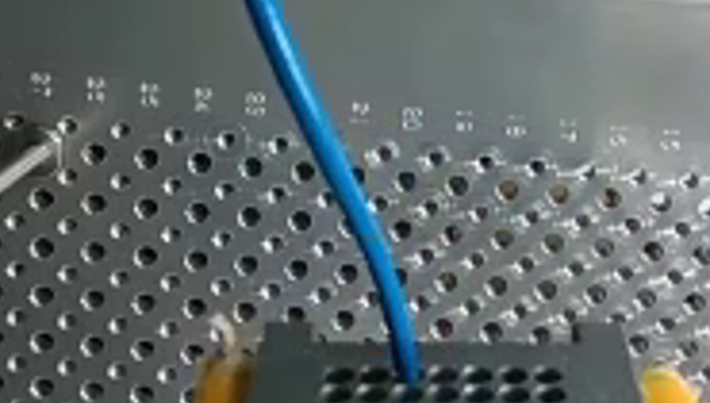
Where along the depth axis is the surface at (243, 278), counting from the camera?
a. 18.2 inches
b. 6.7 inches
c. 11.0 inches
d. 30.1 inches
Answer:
a
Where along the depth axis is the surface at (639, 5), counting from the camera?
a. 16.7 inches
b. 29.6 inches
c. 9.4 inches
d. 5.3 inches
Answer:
a
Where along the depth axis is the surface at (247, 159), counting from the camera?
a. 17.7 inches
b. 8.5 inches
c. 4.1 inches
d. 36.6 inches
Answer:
a
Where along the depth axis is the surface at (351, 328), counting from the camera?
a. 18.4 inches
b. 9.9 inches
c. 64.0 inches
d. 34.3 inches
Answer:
a
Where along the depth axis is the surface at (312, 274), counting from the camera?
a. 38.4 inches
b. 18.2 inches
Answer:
b
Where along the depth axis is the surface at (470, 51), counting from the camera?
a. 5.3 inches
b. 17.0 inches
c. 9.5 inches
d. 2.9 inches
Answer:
b
